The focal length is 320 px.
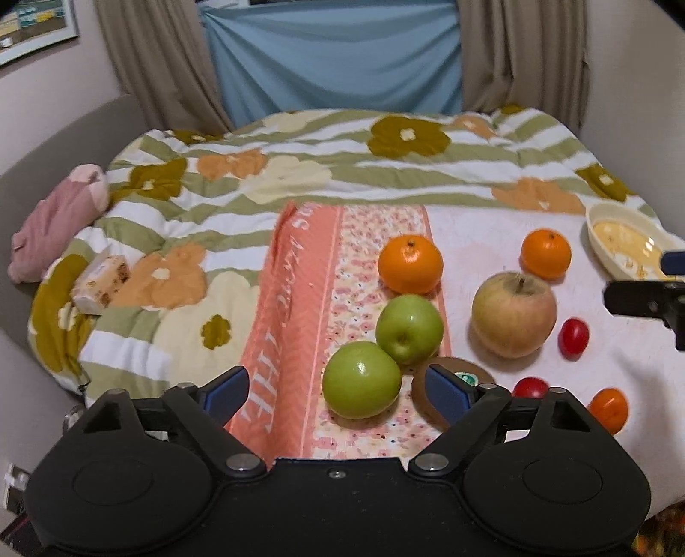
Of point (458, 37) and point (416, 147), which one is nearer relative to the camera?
point (416, 147)

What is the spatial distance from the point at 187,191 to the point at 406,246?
32.23 inches

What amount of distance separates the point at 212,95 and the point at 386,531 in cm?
159.5

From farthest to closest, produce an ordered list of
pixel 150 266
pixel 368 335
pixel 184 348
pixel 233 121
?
pixel 233 121 > pixel 150 266 > pixel 184 348 > pixel 368 335

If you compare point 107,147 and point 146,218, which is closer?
point 146,218

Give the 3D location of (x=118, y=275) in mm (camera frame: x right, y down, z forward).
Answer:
(-504, -52, 608)

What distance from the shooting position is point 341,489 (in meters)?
0.06

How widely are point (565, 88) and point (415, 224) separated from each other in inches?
56.70

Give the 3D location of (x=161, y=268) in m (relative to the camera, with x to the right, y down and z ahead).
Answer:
(-0.419, -0.073, 0.677)

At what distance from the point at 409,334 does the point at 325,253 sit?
6.56 inches

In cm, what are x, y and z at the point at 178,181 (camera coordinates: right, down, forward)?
(-48.8, -35.9, 84.8)

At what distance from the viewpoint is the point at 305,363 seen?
0.27 metres

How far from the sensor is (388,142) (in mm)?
907

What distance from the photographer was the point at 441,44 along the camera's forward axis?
3.495 ft

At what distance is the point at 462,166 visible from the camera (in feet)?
2.60

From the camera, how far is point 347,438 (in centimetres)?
22.0

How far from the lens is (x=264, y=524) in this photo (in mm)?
45

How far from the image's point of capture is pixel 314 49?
1125 mm

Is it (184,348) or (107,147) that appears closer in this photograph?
(184,348)

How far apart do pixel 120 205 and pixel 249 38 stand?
39.43 inches

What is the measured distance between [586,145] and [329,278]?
1578 mm

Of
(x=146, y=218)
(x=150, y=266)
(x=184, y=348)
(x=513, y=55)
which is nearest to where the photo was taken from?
(x=184, y=348)

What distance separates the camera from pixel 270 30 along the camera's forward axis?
1043 mm
